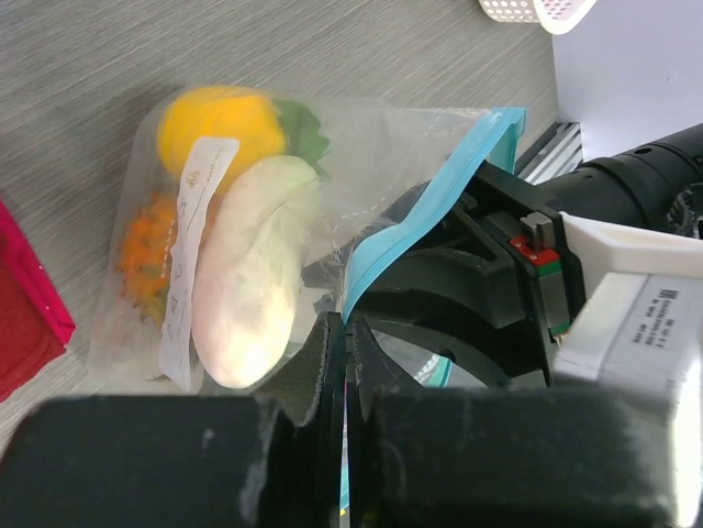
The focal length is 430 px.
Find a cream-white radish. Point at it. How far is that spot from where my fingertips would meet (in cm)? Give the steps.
Where the fingertips would meet: pixel (342, 319), depth: about 14.9 cm
Cream-white radish: pixel (247, 274), depth: about 20.5 cm
Forward = object depth - fingertip depth = 20.5 - 14.9 = 5.6 cm
Right of the fingertips: about -4.7 cm
Down from the fingertips: about -1.4 cm
Distance = sqrt(forward^2 + right^2 + down^2) = sqrt(5.6^2 + (-4.7)^2 + (-1.4)^2) = 7.4 cm
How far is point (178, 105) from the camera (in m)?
0.26
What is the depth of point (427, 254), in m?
0.15
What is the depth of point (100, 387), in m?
0.34
